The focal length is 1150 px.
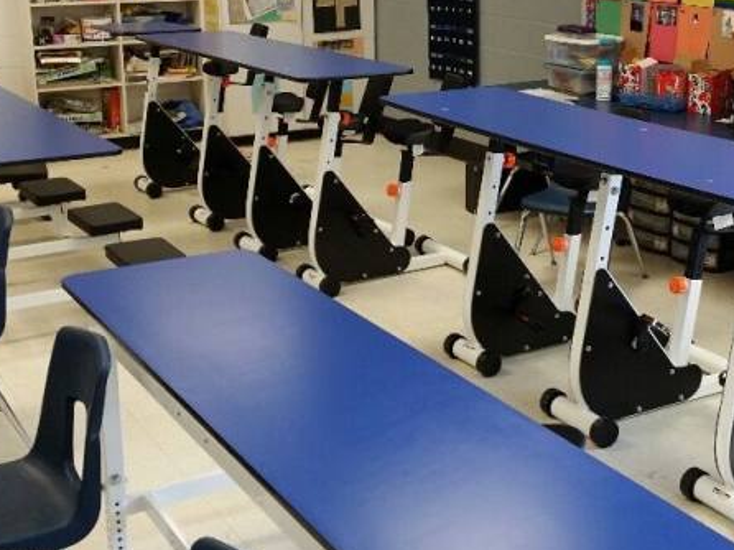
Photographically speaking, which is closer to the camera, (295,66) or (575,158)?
(575,158)

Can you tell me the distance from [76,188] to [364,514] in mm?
4458

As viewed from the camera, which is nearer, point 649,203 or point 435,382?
point 435,382

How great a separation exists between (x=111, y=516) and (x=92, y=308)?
27.0 inches

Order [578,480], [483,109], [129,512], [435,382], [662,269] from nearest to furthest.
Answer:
[578,480]
[435,382]
[129,512]
[483,109]
[662,269]

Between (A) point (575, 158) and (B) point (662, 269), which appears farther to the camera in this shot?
(B) point (662, 269)

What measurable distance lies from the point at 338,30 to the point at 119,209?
3.79 meters

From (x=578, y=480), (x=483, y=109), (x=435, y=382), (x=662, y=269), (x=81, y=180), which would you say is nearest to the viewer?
(x=578, y=480)

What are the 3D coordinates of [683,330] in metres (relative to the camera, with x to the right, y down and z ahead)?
(1.14, 0.20, 4.11)

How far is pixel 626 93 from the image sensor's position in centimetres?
641

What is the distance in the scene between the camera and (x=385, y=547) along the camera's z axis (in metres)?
1.86

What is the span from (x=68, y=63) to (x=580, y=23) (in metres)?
3.72

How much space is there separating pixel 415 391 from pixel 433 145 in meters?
3.48

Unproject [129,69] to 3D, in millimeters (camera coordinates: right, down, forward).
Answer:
(-1782, -1537, 8601)

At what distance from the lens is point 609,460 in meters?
3.96

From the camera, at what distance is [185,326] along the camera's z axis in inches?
111

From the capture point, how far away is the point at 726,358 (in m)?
4.72

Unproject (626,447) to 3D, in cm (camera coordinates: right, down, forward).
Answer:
(91, 60, 405)

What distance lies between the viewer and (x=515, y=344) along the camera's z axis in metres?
4.78

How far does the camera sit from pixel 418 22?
876 centimetres

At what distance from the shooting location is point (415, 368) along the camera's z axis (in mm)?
2535

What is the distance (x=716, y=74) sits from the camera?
5.88m

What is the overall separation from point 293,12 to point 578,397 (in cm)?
559
